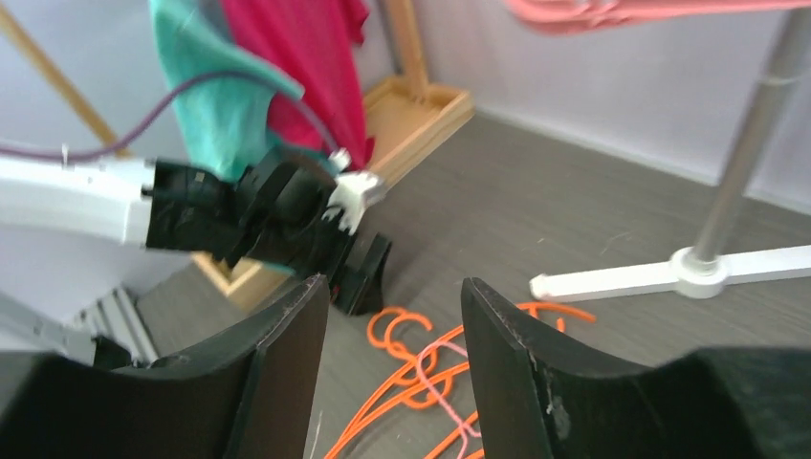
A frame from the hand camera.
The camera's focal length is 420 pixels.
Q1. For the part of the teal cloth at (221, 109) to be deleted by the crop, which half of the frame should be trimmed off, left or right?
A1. Left.

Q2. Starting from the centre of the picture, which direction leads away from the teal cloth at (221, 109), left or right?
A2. Right.

